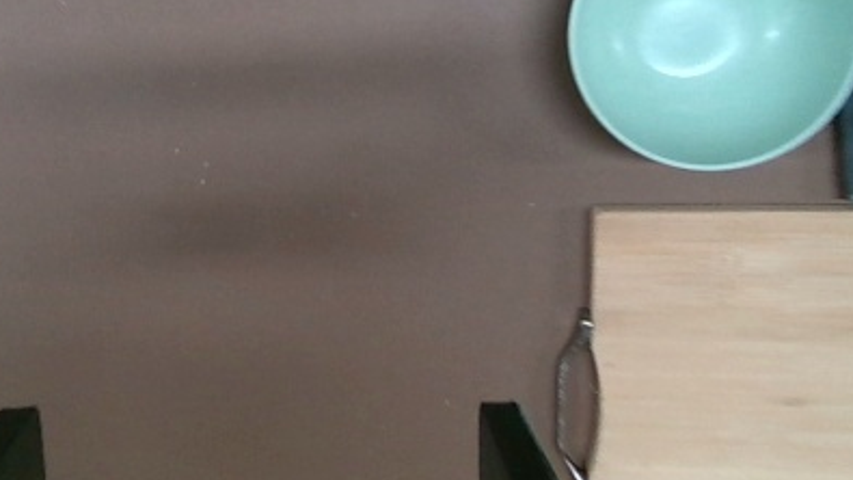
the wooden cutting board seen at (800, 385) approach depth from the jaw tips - 27.1cm
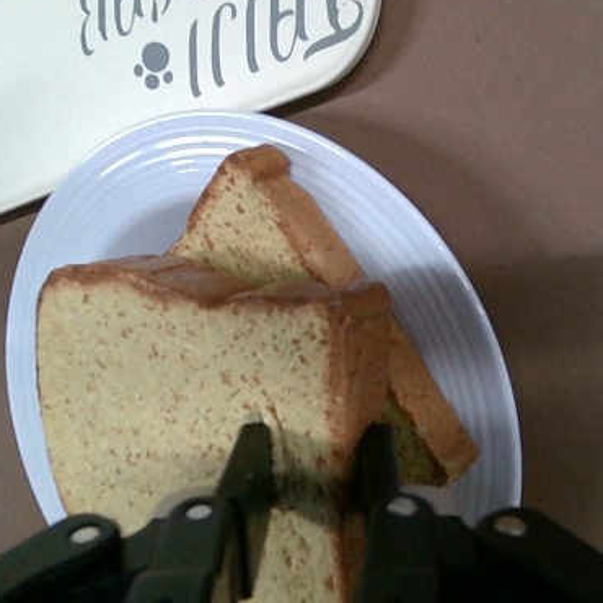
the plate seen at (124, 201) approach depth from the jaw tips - 8.4cm
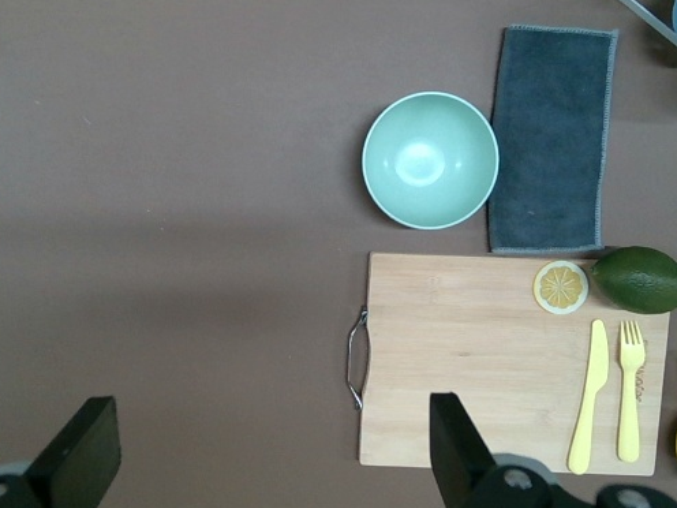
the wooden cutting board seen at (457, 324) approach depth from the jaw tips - 39.1cm
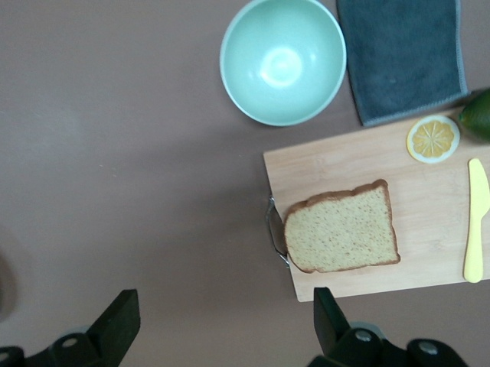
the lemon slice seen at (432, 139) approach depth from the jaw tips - 20.0cm
